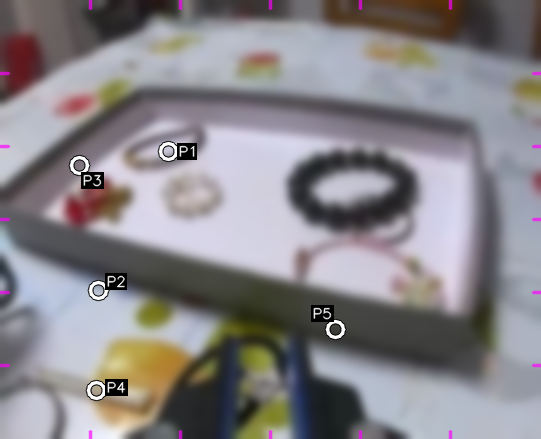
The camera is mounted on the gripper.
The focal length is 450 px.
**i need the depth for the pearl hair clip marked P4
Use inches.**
7.4

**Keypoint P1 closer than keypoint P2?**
no

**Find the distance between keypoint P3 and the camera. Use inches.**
13.5

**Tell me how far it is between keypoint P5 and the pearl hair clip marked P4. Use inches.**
4.6

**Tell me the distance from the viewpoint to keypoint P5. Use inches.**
8.1

